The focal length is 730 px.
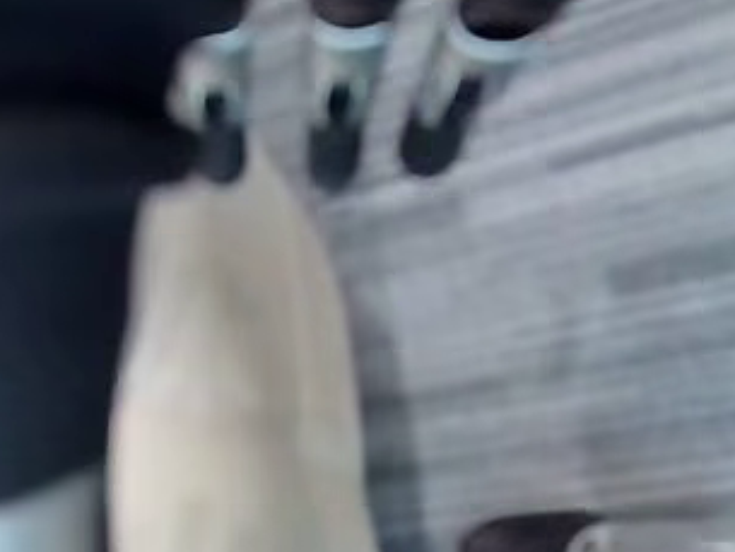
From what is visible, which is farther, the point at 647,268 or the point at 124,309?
the point at 647,268

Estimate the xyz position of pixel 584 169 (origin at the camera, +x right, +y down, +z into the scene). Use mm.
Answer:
(173, -85, 654)

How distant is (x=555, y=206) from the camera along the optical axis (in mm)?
647

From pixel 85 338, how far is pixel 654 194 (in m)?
0.627

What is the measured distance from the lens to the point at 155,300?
0.938 feet

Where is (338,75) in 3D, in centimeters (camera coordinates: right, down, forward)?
(-0.6, -3.8, 14.3)

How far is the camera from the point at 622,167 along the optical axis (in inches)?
25.51

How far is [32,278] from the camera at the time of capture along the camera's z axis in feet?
0.173

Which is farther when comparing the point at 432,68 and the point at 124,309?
the point at 432,68

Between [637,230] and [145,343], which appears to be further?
[637,230]

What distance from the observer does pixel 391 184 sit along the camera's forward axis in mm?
692

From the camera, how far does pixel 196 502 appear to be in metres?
0.271

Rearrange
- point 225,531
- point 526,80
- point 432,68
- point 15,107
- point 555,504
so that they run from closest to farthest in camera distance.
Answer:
point 15,107
point 432,68
point 225,531
point 555,504
point 526,80

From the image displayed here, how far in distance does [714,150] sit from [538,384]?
0.745 feet

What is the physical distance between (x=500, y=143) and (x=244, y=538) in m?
0.485

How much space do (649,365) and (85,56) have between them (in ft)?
1.903

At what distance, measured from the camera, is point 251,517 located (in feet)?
0.951

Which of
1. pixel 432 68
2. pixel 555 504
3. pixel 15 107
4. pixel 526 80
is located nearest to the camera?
pixel 15 107

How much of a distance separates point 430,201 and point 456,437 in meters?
0.213

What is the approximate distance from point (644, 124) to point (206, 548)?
53.1 cm

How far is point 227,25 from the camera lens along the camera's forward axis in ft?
0.200

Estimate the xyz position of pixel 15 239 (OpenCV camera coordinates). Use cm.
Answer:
(-2.6, -0.3, 5.0)

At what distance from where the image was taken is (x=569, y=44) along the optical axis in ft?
2.317
